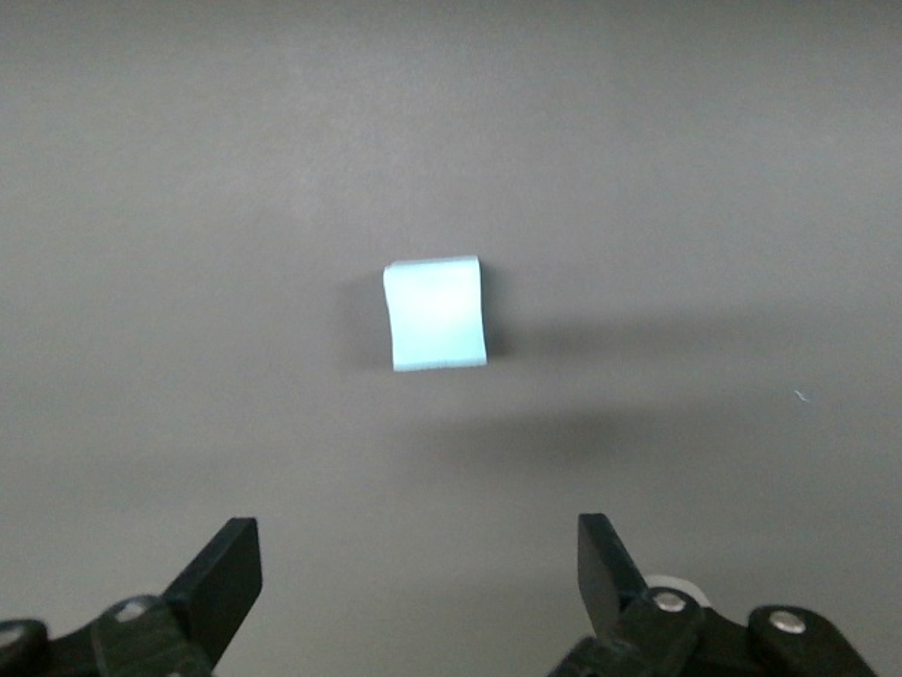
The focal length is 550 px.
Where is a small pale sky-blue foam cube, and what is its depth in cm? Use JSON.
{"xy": [433, 296], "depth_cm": 32.3}
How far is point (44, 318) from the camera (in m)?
0.384
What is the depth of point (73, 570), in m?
0.423
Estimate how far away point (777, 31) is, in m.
0.341
